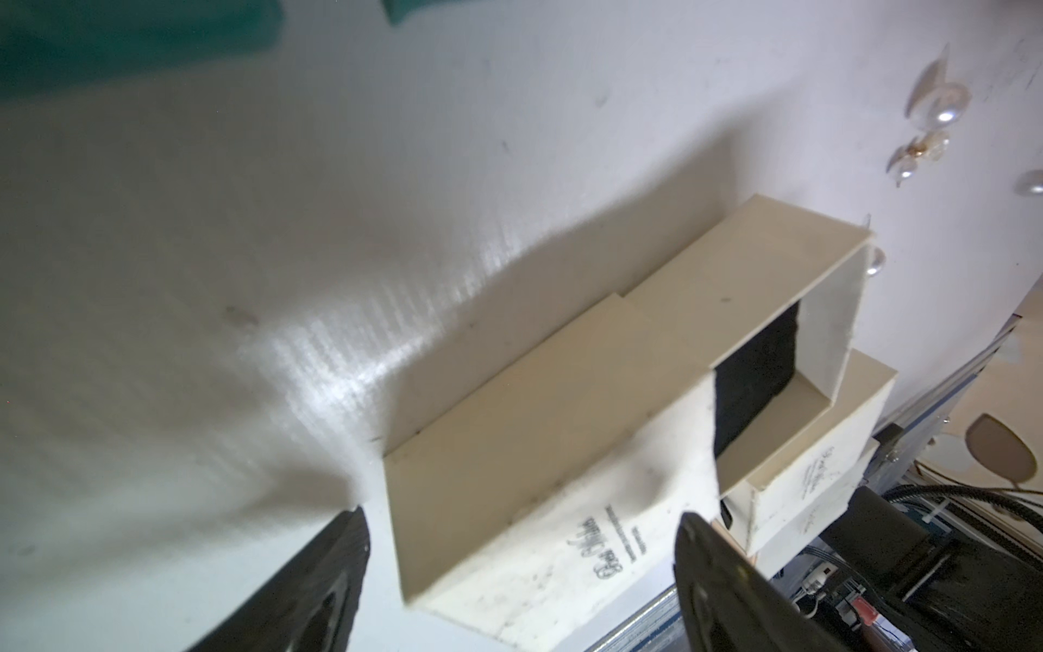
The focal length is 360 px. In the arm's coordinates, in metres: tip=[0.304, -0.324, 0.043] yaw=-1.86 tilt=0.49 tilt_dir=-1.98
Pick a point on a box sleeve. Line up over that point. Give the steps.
Box sleeve: pixel (507, 450)
Spot straight below the gripper: (517, 528)
Offset right in the image: about 0.000 m
Offset up in the image: about 0.024 m
Image right, in the arm's axes = (cos(yaw), sin(yaw)) = (cos(-1.86), sin(-1.86)) = (-0.285, -0.958)
Image up, in the arm's axes = (-sin(yaw), cos(yaw)) = (0.958, -0.285)
Move = offset right * image right + offset up * image up = 0.000 * (-0.285, -0.958) + 0.024 * (0.958, -0.285) = (0.023, -0.007) m
New position = tip + move = (0.304, -0.324) + (0.023, -0.007) = (0.327, -0.331) m
Distance to move = sqrt(0.023^2 + (-0.007)^2) = 0.024 m
Lined up before moving (within 0.02 m)? 0.024 >= 0.02, so no
